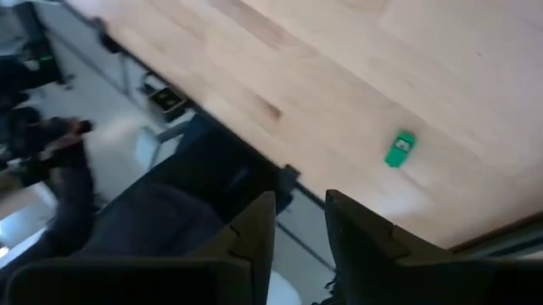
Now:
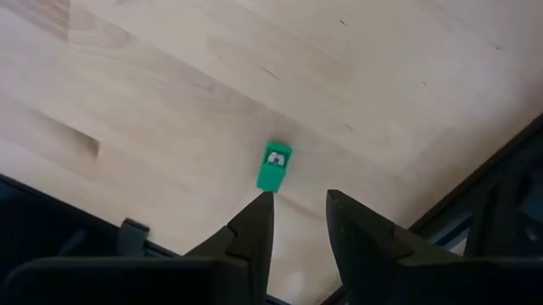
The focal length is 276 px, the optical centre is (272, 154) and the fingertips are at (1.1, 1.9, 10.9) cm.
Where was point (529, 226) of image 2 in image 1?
out of view
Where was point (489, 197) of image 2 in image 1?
out of view
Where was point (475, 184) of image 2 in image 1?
out of view
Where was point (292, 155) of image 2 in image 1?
[416, 144]
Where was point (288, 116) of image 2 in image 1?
[419, 116]
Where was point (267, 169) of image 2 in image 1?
[394, 151]
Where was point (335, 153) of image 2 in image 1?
[453, 148]
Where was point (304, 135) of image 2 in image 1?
[428, 131]
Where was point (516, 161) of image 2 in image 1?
out of view
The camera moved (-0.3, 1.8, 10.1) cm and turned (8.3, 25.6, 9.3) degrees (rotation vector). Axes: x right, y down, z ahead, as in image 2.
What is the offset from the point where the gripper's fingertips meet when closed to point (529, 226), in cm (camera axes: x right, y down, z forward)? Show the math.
In image 1: out of view, so can't triangulate
Estimated depth ≈ 14.9 cm
Right of the camera = (x − centre x) × depth / focal length = (529 − 272) × 14.9 / 276 = 13.9 cm
Down from the camera = (y − centre y) × depth / focal length = (226 − 154) × 14.9 / 276 = 3.9 cm
Offset = (right, down, depth) − fingertips = (13.9, 3.9, 14.9) − (1.1, 1.9, 10.9) = (12.8, 2.0, 4.0) cm
Is that point where the fingertips would close? no
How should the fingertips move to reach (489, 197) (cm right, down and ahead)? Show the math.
In image 1: out of view, so can't triangulate
Estimated depth ≈ 16.5 cm
Right of the camera ≈ 13.2 cm
Down from the camera ≈ 2.6 cm
Offset = (right, down, depth) − fingertips = (13.2, 2.6, 16.5) − (1.1, 1.9, 10.9) = (12.1, 0.7, 5.6) cm
Is that point where the fingertips would close? no
